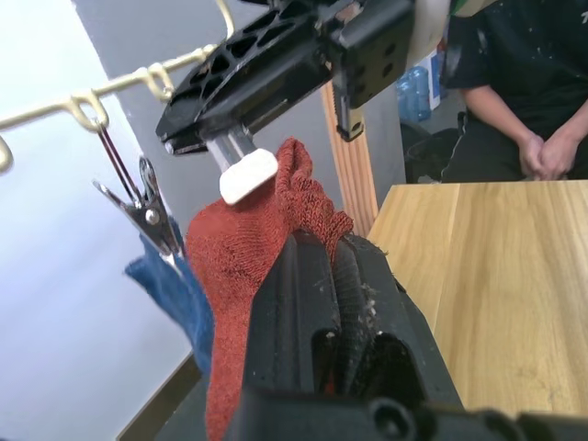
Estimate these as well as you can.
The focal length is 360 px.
As seen in the photo, which lies farther from the camera: point x=253, y=172 or point x=505, y=290?
point x=505, y=290

Which is nearer in depth, point x=459, y=378 or point x=415, y=321?
point x=415, y=321

Is it the case that point x=516, y=315 lies farther from the camera than the seated person?
no

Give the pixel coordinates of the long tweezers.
I don't see any long tweezers in this image.

